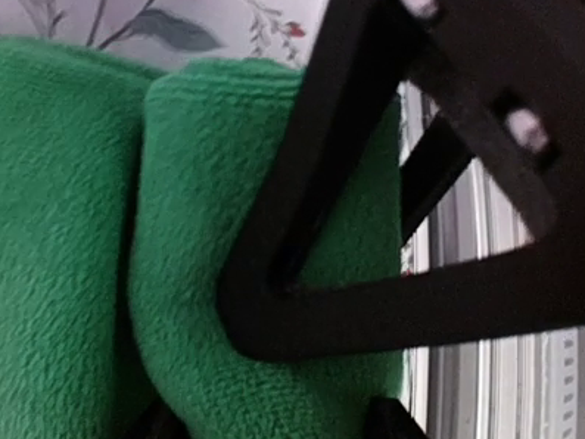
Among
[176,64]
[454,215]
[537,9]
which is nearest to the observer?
[537,9]

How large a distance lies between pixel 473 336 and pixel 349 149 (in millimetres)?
34

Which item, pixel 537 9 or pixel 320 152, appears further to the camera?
pixel 320 152

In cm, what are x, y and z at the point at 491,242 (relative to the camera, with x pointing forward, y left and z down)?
(22.1, -9.2, 1.2)

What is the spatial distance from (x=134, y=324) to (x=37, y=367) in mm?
20

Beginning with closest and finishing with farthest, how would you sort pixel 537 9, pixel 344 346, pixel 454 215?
pixel 537 9 < pixel 344 346 < pixel 454 215

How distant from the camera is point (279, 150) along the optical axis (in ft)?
0.25

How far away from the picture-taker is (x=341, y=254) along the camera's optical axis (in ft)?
0.28

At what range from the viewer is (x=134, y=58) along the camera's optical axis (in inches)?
4.68

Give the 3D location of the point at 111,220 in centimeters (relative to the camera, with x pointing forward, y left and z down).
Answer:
(8.8, 3.3, 0.1)

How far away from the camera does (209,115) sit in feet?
0.27

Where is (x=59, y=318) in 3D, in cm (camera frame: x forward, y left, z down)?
(8.2, 4.1, 1.9)

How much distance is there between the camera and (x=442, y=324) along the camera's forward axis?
0.06 metres

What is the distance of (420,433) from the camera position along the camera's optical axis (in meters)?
0.08

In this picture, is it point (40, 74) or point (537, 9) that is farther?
point (40, 74)

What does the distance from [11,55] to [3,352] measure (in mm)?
55

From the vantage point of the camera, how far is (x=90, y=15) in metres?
0.11

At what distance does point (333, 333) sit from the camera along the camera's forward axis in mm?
72

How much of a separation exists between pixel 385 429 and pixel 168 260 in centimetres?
4.9

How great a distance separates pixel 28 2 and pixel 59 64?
3.4 cm

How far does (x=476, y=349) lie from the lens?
0.661ft

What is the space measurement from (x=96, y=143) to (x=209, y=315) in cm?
3.8

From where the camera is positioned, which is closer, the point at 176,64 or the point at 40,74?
the point at 40,74
